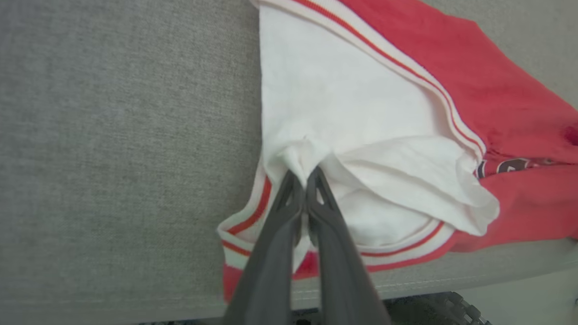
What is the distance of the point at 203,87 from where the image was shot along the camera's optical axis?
0.11 m

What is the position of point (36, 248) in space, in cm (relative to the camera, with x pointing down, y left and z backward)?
(3.3, 9.8, -9.1)

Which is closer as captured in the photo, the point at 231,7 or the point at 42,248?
the point at 42,248

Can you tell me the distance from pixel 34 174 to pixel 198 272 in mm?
77

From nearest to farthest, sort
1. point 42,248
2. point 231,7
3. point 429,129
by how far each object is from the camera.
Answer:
point 42,248 < point 231,7 < point 429,129

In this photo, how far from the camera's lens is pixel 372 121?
0.13m

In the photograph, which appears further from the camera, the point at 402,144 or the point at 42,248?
the point at 402,144

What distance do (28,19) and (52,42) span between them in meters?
0.01

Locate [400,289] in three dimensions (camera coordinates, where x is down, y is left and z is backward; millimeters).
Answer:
(90, -78, -168)

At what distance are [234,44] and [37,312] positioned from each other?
0.14 metres

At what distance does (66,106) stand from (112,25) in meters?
0.04

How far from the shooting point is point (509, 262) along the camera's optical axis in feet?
0.71

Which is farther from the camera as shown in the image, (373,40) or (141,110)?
(373,40)

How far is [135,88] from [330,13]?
100 mm

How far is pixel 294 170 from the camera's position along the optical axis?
0.09 meters

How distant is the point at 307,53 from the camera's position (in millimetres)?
123

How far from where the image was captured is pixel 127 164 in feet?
0.33

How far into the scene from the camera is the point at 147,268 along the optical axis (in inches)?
4.22

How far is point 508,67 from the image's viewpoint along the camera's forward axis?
186 millimetres

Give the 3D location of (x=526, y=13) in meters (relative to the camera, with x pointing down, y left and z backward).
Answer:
(-0.150, -0.239, -0.221)

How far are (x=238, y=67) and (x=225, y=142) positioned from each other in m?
0.04

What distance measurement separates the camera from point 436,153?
13.5 centimetres

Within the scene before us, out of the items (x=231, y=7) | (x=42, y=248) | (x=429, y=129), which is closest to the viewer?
(x=42, y=248)
